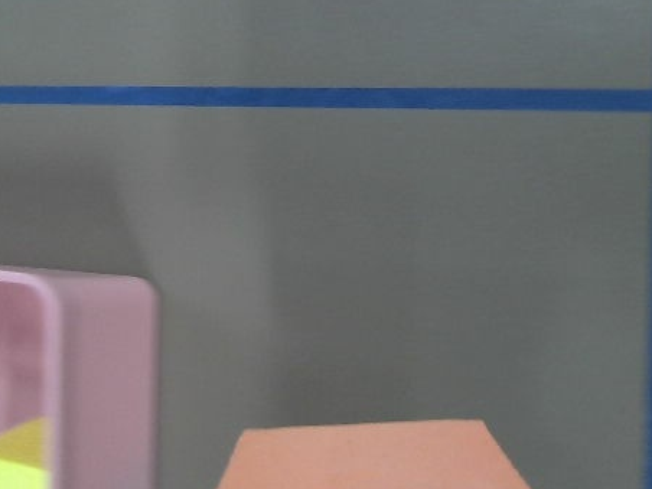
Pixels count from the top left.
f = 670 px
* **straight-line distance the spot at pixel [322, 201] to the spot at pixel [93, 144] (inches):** 5.1
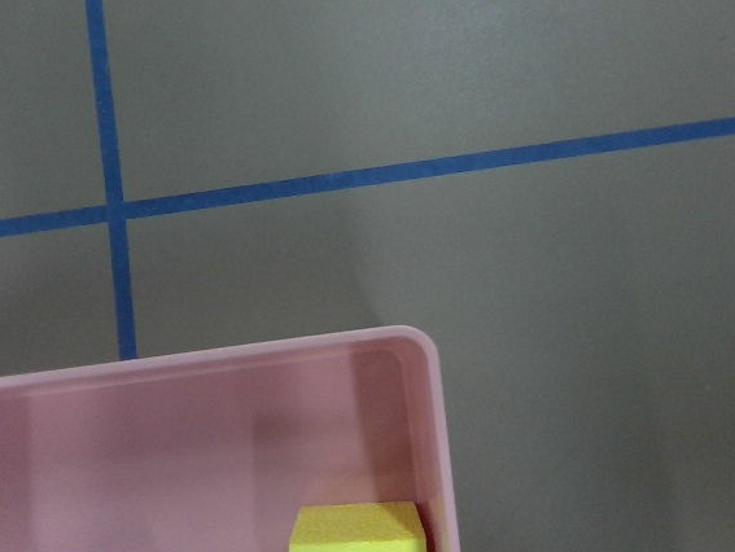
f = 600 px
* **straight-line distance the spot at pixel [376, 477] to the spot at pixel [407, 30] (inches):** 10.1
